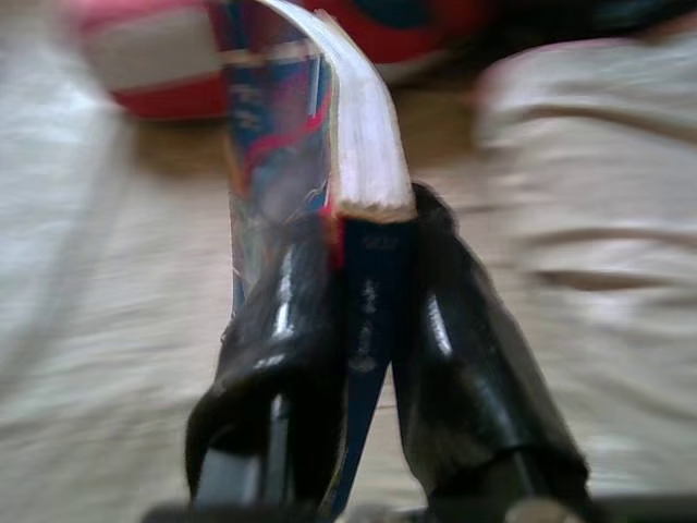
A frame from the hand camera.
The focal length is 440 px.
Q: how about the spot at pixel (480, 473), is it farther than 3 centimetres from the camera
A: yes
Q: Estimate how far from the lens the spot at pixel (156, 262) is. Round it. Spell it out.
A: fifty-three centimetres
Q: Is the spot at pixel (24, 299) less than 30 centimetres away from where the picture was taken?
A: no
